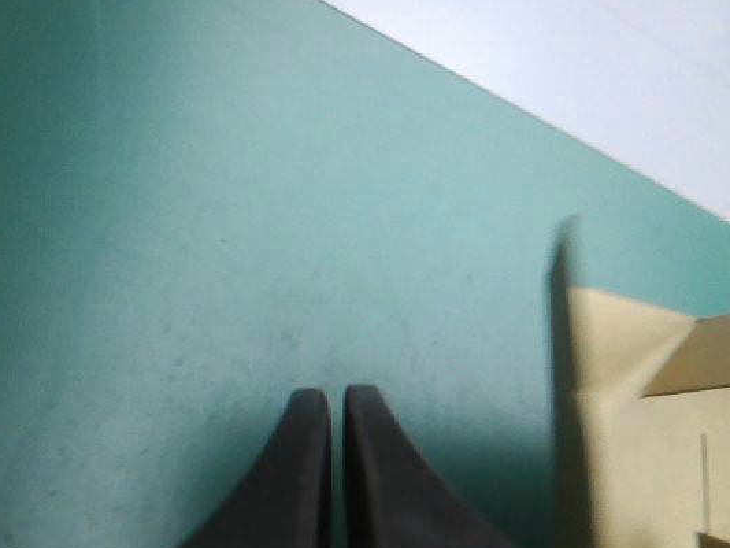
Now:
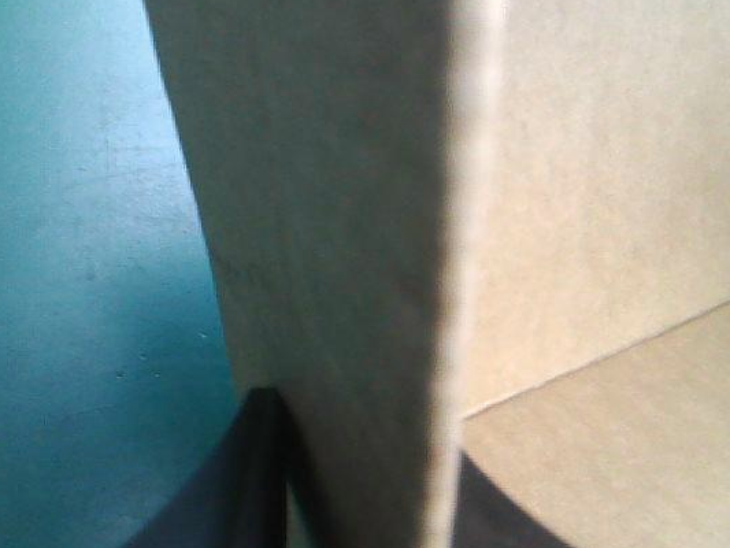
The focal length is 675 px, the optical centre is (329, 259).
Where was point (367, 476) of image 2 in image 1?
on the gripper
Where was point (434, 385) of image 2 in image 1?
moved
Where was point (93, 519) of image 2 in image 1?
out of view
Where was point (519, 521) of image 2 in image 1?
on the gripper
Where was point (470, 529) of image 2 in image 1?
on the gripper
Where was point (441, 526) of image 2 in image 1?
on the gripper
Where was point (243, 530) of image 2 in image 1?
on the gripper
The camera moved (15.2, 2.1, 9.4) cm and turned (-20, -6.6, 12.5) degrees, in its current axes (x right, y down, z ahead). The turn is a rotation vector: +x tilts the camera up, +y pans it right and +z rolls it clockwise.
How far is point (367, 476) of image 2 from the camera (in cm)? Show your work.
In image 1: it moves with the camera, so can't triangulate
Depth ~ 7.4 cm
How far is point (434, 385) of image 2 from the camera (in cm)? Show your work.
In image 1: it moved, so can't triangulate
Depth ~ 5.4 cm
